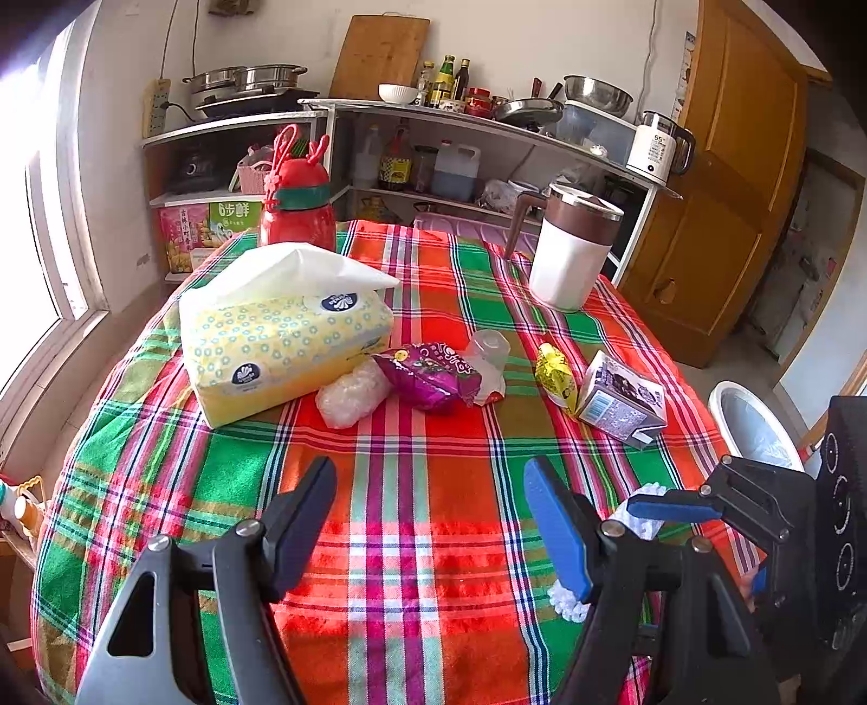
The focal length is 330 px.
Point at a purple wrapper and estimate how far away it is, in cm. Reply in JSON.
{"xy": [427, 376], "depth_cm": 19.1}
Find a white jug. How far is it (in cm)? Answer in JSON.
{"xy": [574, 254], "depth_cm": 31.3}
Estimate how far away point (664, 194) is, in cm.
85.7
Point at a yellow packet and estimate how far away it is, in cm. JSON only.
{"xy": [555, 373], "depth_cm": 22.4}
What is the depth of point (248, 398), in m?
0.175
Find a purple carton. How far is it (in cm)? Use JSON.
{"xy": [621, 404], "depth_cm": 21.3}
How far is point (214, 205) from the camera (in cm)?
86.2
